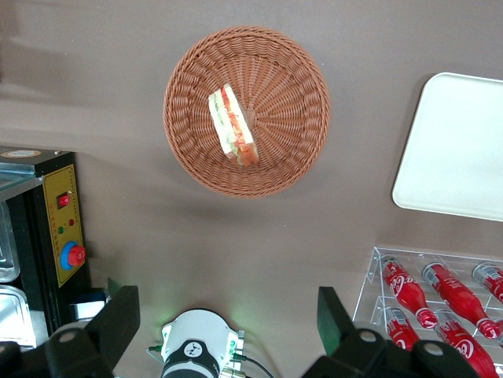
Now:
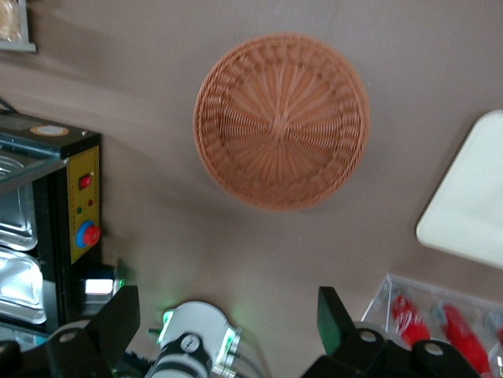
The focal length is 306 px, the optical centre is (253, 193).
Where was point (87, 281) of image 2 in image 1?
[78, 305]
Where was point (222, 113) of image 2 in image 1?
[190, 113]
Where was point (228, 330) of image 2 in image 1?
[230, 334]
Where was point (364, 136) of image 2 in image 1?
[327, 113]
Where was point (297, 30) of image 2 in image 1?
[248, 25]
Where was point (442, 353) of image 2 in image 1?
on the gripper
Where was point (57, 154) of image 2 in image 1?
[32, 173]
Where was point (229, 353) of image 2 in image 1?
[235, 357]
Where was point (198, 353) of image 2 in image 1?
[203, 357]
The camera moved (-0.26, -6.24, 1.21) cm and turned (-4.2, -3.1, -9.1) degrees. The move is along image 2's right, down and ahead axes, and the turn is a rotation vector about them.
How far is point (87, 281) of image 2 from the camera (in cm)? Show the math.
Same point in image 1: (78, 305)
Lens distortion: small
With the camera's turn undone = (78, 305) rotated by (4.2, 3.1, 9.1) degrees = (90, 251)
Parallax in y = 251 - 281 = -30 px
Pixels from centre = 251 - 193 = 58 px
Depth = (focal length * move down - pixels from centre * move ahead) / parallax = (306 * (-6.24) - 58 * 1.21) / (-30) = (-1909.44 - 70.18) / (-30) = -1979.62 / (-30) = 66.0 cm
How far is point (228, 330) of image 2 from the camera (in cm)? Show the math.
Same point in image 1: (230, 334)
Lens distortion: small
With the camera's turn undone = (230, 334) rotated by (4.2, 3.1, 9.1) degrees = (227, 303)
Parallax in y = 303 - 330 = -27 px
Pixels from centre = 303 - 193 = 110 px
Depth = (focal length * move down - pixels from centre * move ahead) / parallax = (306 * (-6.24) - 110 * 1.21) / (-27) = (-1909.44 - 133.1) / (-27) = -2042.54 / (-27) = 75.6 cm
